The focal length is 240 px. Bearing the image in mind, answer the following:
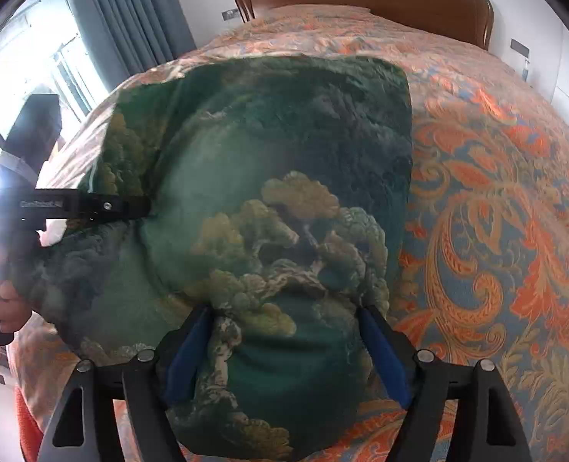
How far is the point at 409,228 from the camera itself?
0.537ft

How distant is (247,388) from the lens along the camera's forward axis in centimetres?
8.3

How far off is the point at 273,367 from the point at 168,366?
0.045 m

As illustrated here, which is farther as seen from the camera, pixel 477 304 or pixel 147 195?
pixel 147 195

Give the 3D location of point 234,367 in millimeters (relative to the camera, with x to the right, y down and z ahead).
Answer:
(-22, 59, 88)

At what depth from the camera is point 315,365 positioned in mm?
90

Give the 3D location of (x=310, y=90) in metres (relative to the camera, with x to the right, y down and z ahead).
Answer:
(0.018, -0.101, 0.148)

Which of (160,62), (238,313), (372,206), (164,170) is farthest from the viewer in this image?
(160,62)

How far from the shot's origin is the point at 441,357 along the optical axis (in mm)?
107

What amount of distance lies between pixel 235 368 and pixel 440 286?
0.455 feet

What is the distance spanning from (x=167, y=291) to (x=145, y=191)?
91 millimetres

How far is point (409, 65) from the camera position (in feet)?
1.132

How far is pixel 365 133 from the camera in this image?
5.50 inches

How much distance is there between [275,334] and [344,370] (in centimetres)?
3.8

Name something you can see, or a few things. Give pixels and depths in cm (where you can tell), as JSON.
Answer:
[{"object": "bright window", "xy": [66, 40]}, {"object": "large green garment", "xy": [274, 193], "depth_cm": 12.0}]

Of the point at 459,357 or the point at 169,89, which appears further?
the point at 169,89

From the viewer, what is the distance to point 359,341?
0.100 m

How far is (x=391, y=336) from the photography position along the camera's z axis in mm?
80
